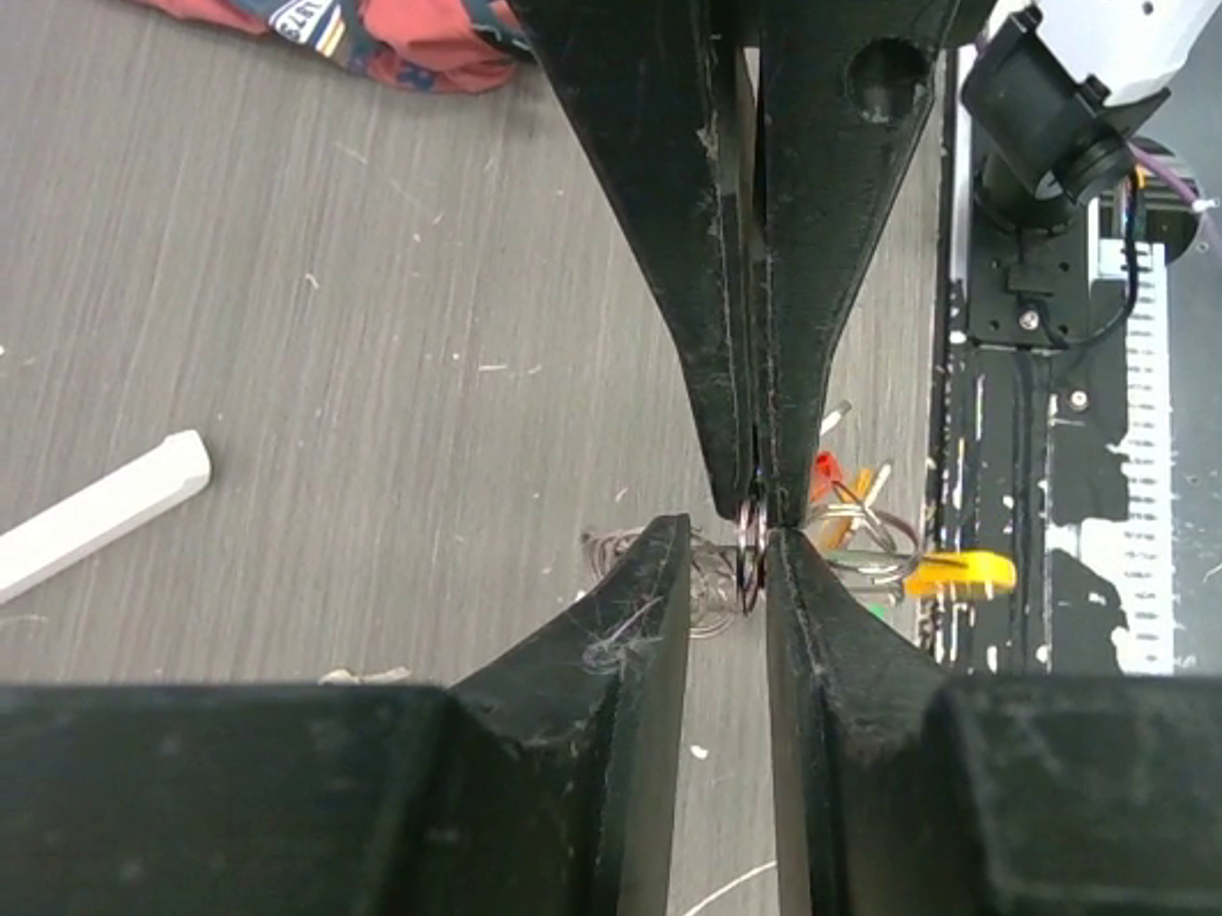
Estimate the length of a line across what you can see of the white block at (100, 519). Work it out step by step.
Physical size ≈ 3.4 cm
Edge pixels: (83, 490), (112, 540)
Size in the image = sqrt((112 - 83)^2 + (540 - 490)^2) = 58 px
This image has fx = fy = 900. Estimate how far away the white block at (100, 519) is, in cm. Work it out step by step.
Depth = focal length * physical size / size in the image = 900 * 3.4 / 58 = 52.8 cm
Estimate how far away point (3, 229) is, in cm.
59.7
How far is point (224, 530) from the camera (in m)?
0.538
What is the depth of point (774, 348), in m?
0.120
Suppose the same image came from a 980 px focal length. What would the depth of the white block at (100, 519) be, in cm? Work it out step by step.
Depth = focal length * physical size / size in the image = 980 * 3.4 / 58 = 57.4 cm
